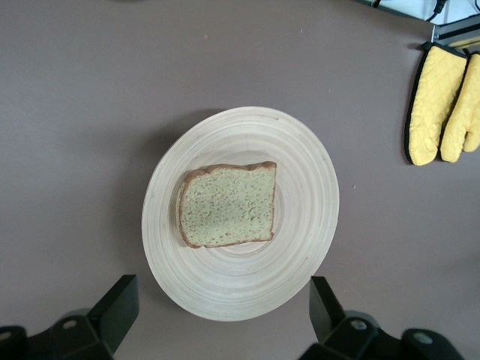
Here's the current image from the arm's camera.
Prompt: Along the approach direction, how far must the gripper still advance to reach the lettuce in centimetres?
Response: lettuce not found

Prompt: Is the separation between the toast at (226, 205) and the tool tip below 10 cm? Reply YES or NO.
Response: NO

Prompt: From the fingertips, how would one move along the gripper's axes to arrive at the plate at (307, 188) in centimetres? Positive means left and up and forward.
Response: -11.2, 2.8, 29.3

